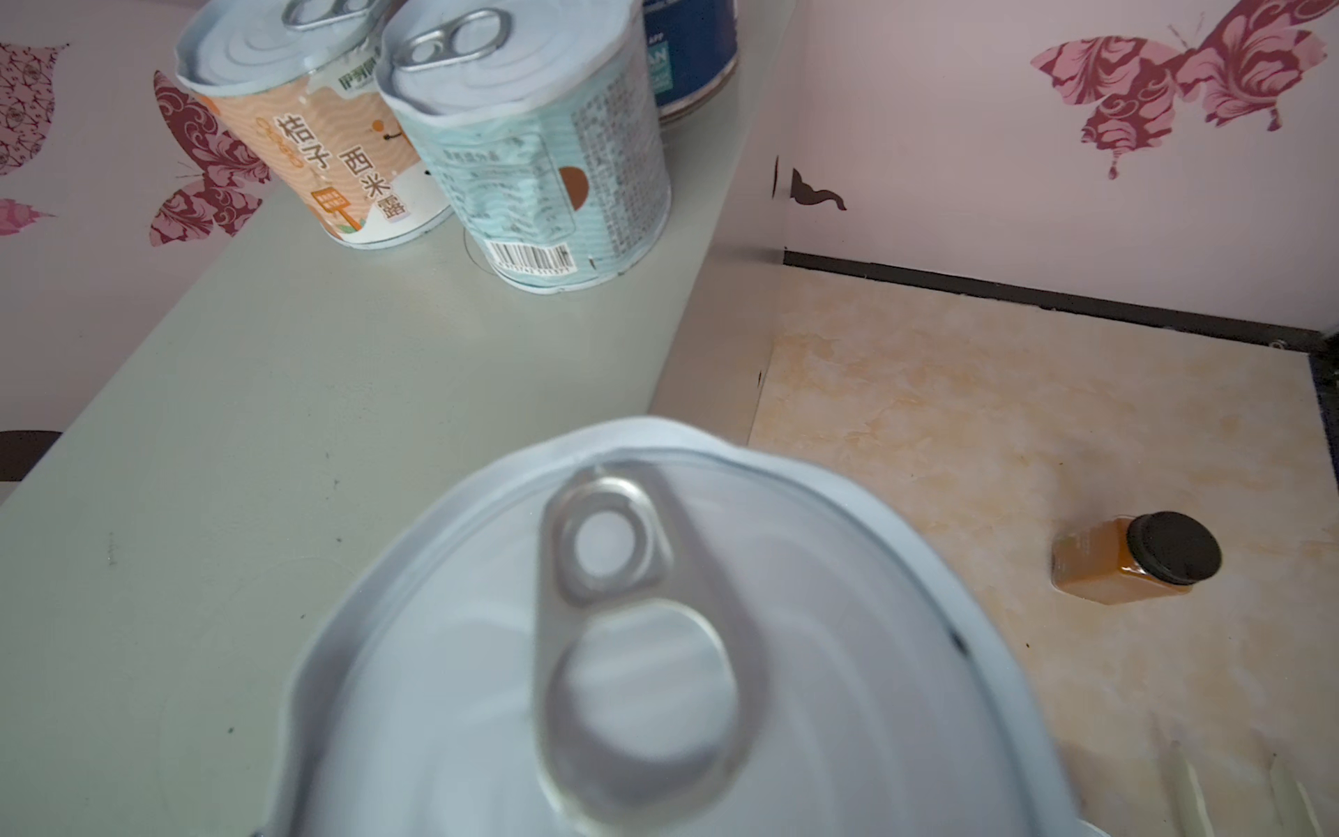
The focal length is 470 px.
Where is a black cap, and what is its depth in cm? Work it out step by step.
Pixel: (1174, 547)
Endpoints: (1158, 578), (1189, 516)
Size in the image = sqrt((1189 - 1158)**2 + (578 - 516)**2) = 69 px
Actual size ~ 4.4 cm
Depth = focal length * actual size / size in the image = 470 * 4.4 / 69 = 30.0 cm
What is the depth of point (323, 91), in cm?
14.2
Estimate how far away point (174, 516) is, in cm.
15.0
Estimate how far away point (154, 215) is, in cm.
54.3
